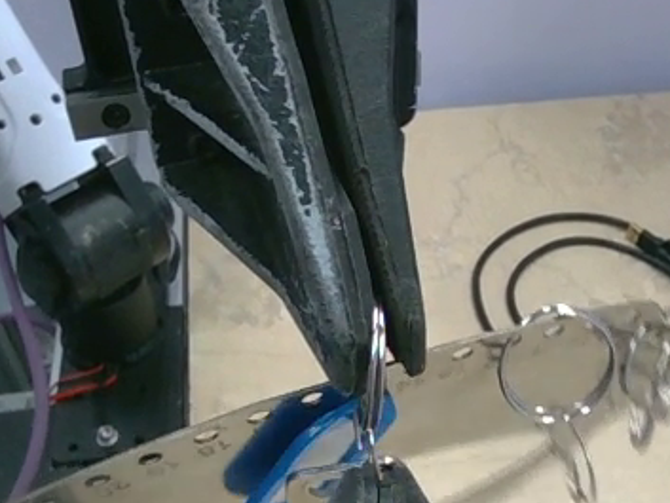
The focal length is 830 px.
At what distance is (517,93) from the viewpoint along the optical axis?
32.56 inches

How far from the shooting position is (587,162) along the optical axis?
0.731m

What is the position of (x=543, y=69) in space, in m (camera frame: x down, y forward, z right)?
(-0.178, 0.810, 0.206)

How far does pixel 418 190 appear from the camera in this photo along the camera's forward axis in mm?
708

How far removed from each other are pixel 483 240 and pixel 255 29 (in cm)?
54.8

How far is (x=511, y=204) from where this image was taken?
0.693 meters

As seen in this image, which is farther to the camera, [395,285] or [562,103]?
[562,103]

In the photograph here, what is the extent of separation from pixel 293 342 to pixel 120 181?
17.2cm

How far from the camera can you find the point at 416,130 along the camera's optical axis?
77.5 cm

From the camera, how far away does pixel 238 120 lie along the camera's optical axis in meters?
0.153

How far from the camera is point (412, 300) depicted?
13.1cm

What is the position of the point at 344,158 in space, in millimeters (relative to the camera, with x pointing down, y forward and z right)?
(-15, 132, 2)

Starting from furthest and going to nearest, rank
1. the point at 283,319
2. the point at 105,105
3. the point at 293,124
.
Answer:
the point at 283,319 → the point at 105,105 → the point at 293,124

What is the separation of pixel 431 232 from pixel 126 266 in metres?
0.268

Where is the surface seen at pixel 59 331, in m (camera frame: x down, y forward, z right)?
(0.056, 0.581, -0.189)

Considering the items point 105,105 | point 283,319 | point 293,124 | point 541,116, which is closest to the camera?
point 293,124

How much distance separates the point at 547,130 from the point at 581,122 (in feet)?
0.123

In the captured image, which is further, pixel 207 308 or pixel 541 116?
pixel 541 116

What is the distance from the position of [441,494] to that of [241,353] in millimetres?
175

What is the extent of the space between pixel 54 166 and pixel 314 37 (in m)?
0.370

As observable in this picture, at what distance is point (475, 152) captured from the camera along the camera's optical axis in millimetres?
745

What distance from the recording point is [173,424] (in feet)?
1.736

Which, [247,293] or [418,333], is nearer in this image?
[418,333]
